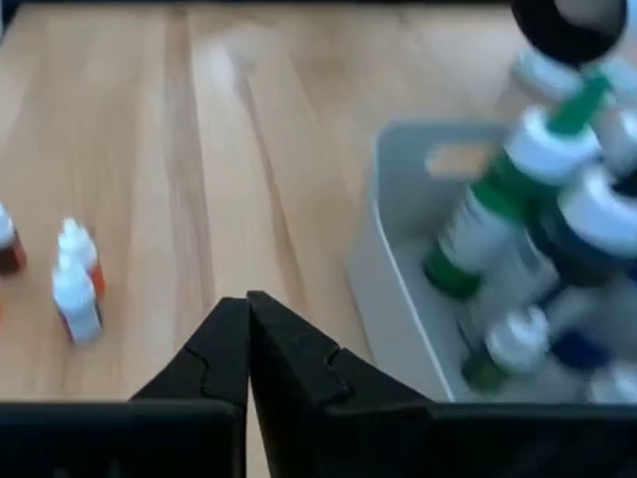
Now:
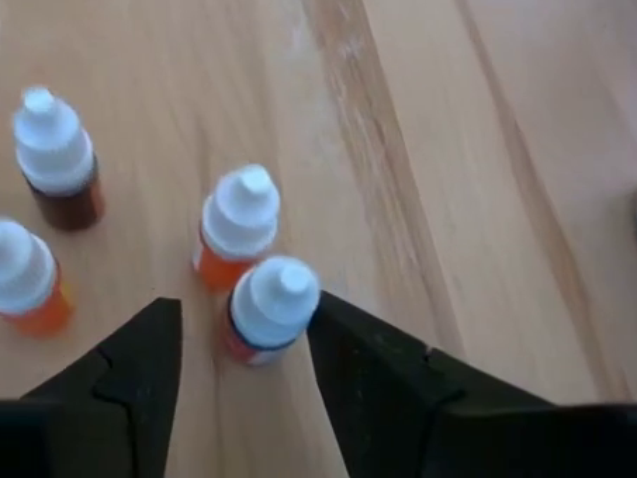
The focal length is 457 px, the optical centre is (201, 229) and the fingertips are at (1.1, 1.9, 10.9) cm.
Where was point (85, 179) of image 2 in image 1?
[9, 241]
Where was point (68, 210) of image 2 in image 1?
[0, 260]
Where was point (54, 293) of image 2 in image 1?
out of view
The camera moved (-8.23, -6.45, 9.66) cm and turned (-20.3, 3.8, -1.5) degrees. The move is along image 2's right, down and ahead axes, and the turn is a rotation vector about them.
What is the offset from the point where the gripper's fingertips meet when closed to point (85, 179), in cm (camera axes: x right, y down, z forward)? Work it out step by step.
Match in image 1: (9, 241)
Lens distortion: small
Without the rotation = (9, 241) rotated by (20.3, -3.8, 1.5) degrees = (-39, 65)
Disparity in x = -39 - 85 = -124 px
Pixels from centre = -39 - 201 = -240 px
Depth = (focal length * move right - pixels from centre * move ahead) / disparity = (457 * (-8.23) - (-240) * 9.66) / (-124) = (-3761.11 - (-2318.4)) / (-124) = -1442.71 / (-124) = 11.6 cm
Right of the camera = (x - centre x) * depth / focal length = (85 - 201) * 11.6 / 457 = -2.9 cm
Down from the camera = (y - centre y) * depth / focal length = (179 - 229) * 11.6 / 457 = -1.3 cm
Offset = (right, down, depth) - fingertips = (-2.9, -1.3, 11.6) - (1.1, 1.9, 10.9) = (-4.0, -3.2, 0.7) cm
Between the fingers? no
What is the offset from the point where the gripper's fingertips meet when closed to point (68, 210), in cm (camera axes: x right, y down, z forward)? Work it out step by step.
Match in image 1: (0, 260)
Lens distortion: small
Without the rotation = (0, 260) rotated by (20.3, -3.8, 1.5) degrees = (-46, 86)
Disparity in y = 86 - 210 = -124 px
Pixels from centre = 86 - 229 = -143 px
Depth = (focal length * move down - pixels from centre * move ahead) / disparity = (457 * (-6.45) - (-143) * 9.66) / (-124) = (-2947.65 - (-1381.38)) / (-124) = -1566.27 / (-124) = 12.6 cm
Right of the camera = (x - centre x) * depth / focal length = (68 - 201) * 12.6 / 457 = -3.7 cm
Down from the camera = (y - centre y) * depth / focal length = (210 - 229) * 12.6 / 457 = -0.5 cm
Offset = (right, down, depth) - fingertips = (-3.7, -0.5, 12.6) - (1.1, 1.9, 10.9) = (-4.8, -2.4, 1.7) cm
Between the fingers? no
